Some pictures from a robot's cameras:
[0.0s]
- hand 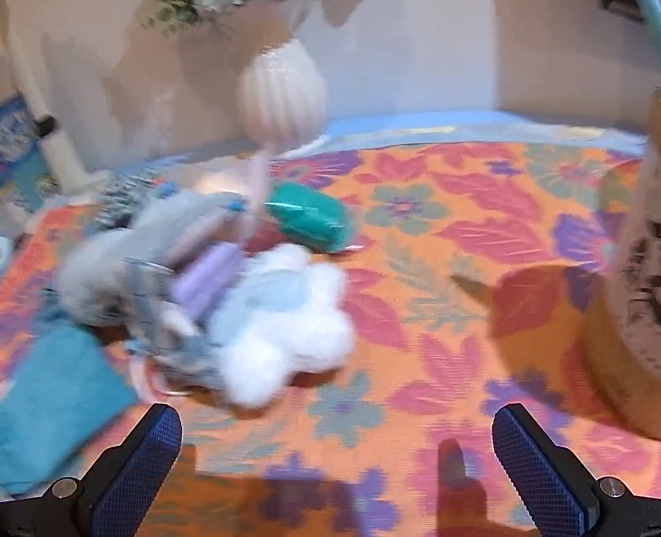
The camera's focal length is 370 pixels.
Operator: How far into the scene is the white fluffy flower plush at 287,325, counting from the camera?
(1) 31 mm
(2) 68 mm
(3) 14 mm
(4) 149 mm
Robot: (4)
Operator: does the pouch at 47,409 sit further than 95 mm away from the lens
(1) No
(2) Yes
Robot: (2)
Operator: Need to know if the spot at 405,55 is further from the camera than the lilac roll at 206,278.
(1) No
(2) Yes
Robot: (2)
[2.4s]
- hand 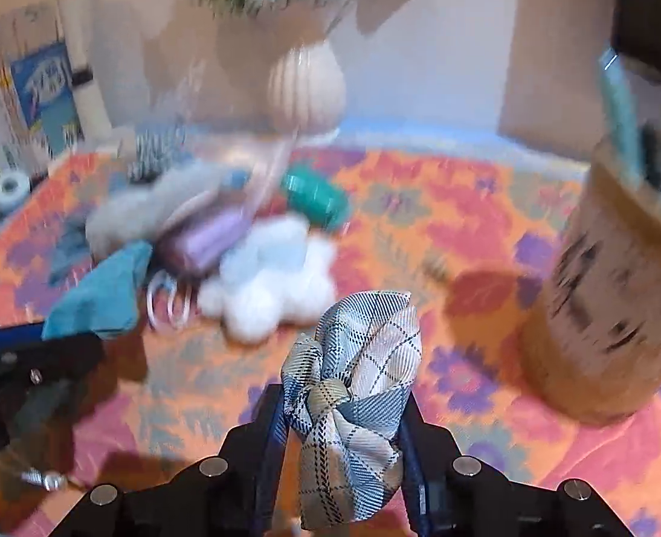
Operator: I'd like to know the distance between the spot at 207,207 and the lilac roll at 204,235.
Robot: 16 mm
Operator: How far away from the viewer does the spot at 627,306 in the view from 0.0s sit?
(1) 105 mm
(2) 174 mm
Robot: (1)
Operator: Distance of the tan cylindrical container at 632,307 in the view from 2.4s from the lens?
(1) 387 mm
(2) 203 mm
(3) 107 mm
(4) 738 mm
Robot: (3)
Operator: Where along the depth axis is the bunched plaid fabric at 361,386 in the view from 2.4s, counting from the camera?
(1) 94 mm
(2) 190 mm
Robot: (1)
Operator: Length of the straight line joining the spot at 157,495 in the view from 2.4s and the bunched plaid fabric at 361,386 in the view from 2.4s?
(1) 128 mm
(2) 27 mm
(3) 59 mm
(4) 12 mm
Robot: (3)
